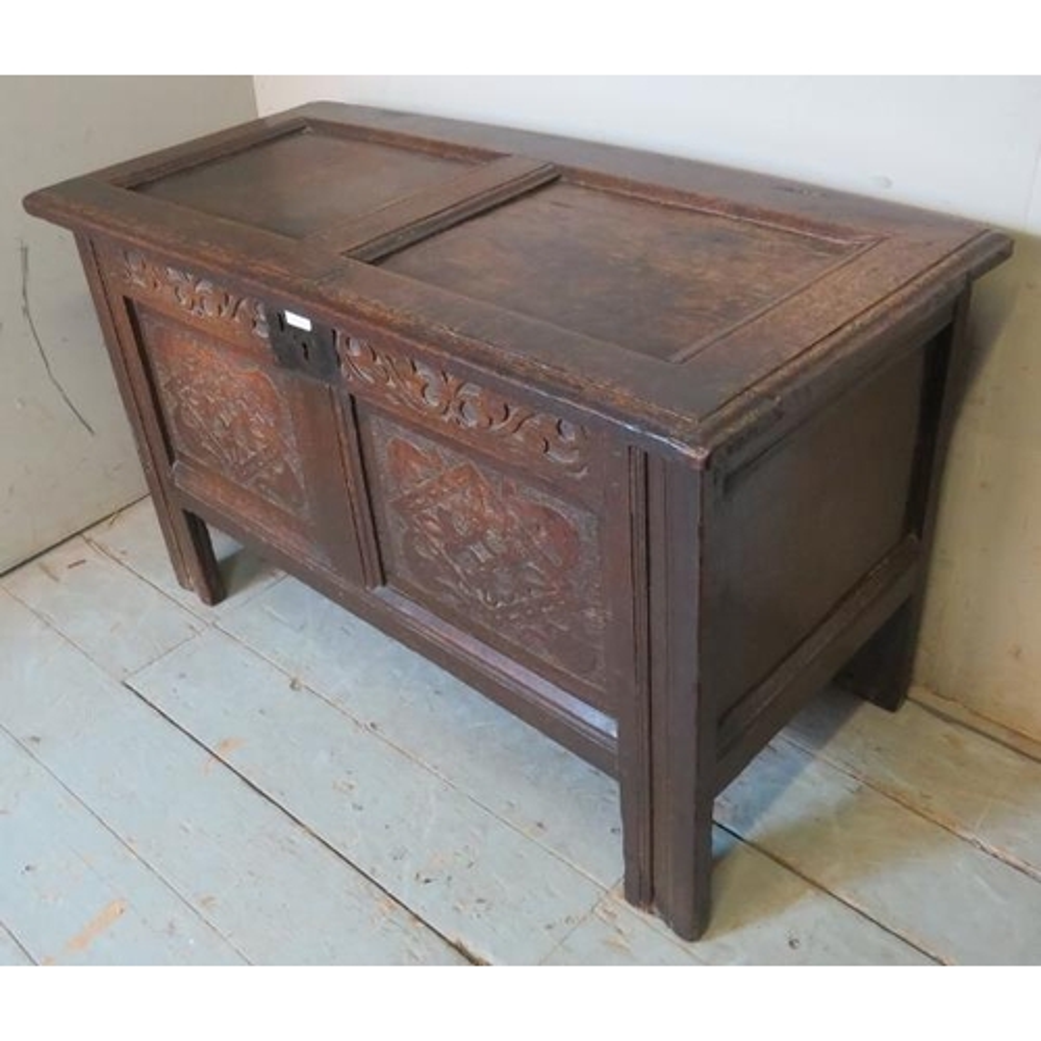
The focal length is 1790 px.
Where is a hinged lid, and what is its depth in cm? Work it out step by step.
Position in the image: (542, 255)
Opposite edges: (34, 196), (942, 305)
Span in pixels = √((942 - 34)² + (305 - 196)²) = 915 px
Physical span ≈ 101.0 cm
Distance from the camera = focal length · physical span / span in pixels = 1790 · 101.0 / 915 = 197.6 cm
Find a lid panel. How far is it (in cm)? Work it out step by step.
Position in the image: (621, 267)
Opposite edges: (388, 259), (858, 250)
Span in pixels = √((858 - 388)² + (259 - 250)²) = 470 px
Physical span ≈ 51.1 cm
Distance from the camera = focal length · physical span / span in pixels = 1790 · 51.1 / 470 = 194.6 cm
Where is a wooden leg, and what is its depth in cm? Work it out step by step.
Position in the image: (677, 706)
Opposite edges: (673, 469), (686, 935)
Span in pixels = √((686 - 673)² + (935 - 469)²) = 466 px
Physical span ≈ 48.7 cm
Distance from the camera = focal length · physical span / span in pixels = 1790 · 48.7 / 466 = 187.1 cm
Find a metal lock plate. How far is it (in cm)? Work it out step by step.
Position in the image: (302, 344)
Opposite edges: (267, 311), (334, 373)
Span in pixels = √((334 - 267)² + (373 - 311)²) = 91 px
Physical span ≈ 10.3 cm
Distance from the camera = focal length · physical span / span in pixels = 1790 · 10.3 / 91 = 202.6 cm
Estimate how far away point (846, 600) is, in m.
2.080
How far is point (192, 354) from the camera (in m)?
2.281
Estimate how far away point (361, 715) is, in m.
2.390
